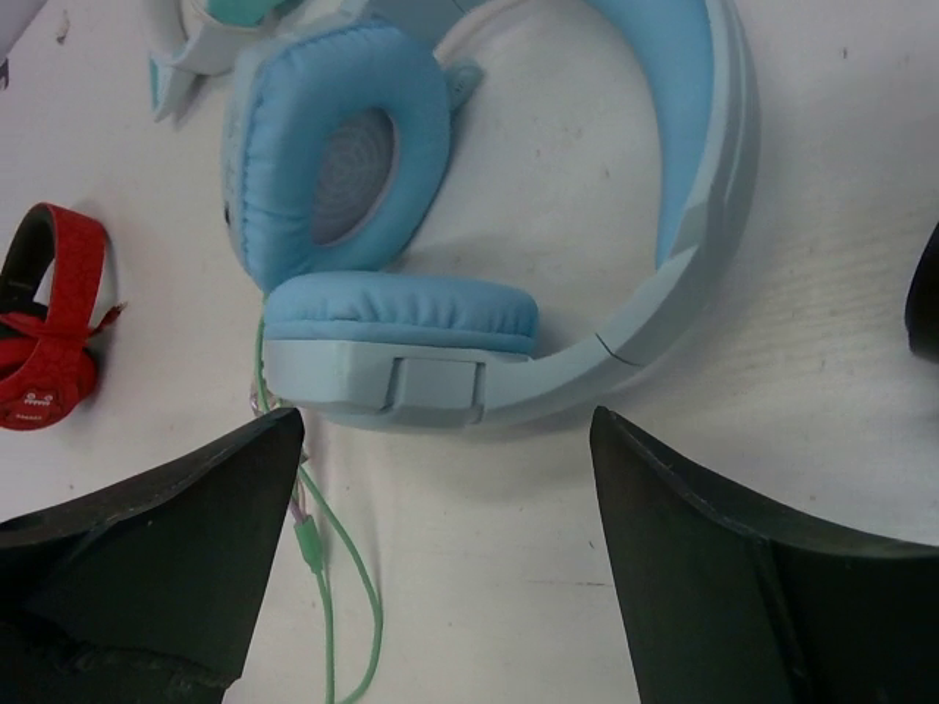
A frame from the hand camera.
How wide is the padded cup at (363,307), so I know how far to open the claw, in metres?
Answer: Roughly 0.021 m
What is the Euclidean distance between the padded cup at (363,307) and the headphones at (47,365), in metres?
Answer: Roughly 0.393 m
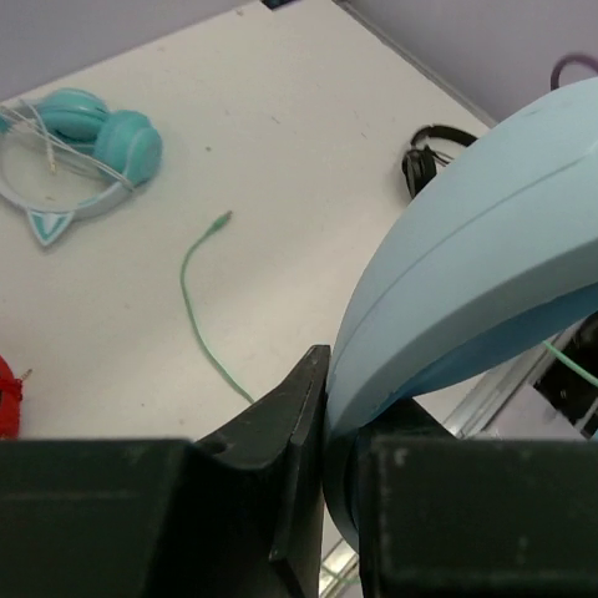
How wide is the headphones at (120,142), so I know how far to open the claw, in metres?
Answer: Roughly 0.172 m
